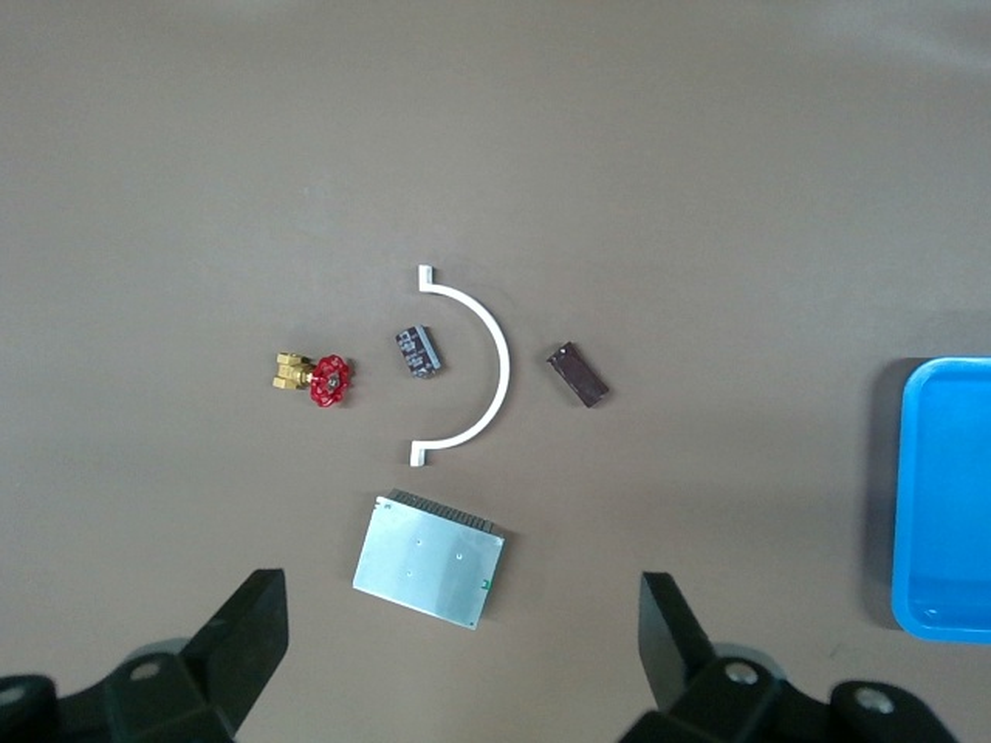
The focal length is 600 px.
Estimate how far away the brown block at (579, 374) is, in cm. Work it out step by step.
Physical span ≈ 6.2 cm
Opposite edges: (558, 349), (600, 399)
Span in the image = √((600 − 558)² + (399 − 349)²) = 65 px
Depth = focal length × physical span ÷ span in the image = 600 × 6.2 ÷ 65 = 57.2 cm
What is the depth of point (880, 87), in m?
0.550
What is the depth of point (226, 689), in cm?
12.0
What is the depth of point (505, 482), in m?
0.607
